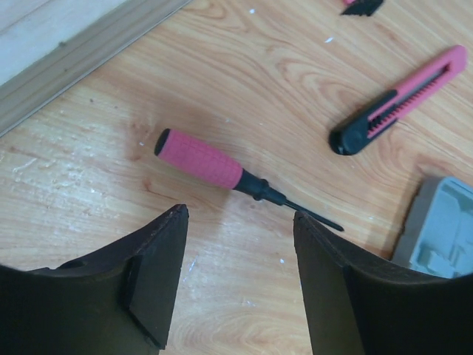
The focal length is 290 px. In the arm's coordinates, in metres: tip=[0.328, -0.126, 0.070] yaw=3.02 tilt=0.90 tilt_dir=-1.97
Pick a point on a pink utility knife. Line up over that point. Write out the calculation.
Pink utility knife: at (363, 126)
Spot straight below the gripper: (213, 204)
Offset right in the picture ≈ 0.110 m
Offset up in the picture ≈ 0.061 m
Picture right, in the arm's axes = (cos(yaw), sin(yaw)) = (cos(3.02), sin(3.02)) = (-0.993, 0.121)
Picture up, in the arm's axes = (-sin(yaw), cos(yaw)) = (-0.121, -0.993)
Move = offset right × picture right + offset up × picture up = 0.110 × (-0.993, 0.121) + 0.061 × (-0.121, -0.993) = (-0.117, -0.047) m
New position = tip + move = (0.328, -0.126) + (-0.117, -0.047) = (0.211, -0.173) m
Length of the move = √((-0.117)² + (-0.047)²) = 0.126 m
Lined up before the move (within 0.02 m)? 0.126 ≥ 0.02, so no
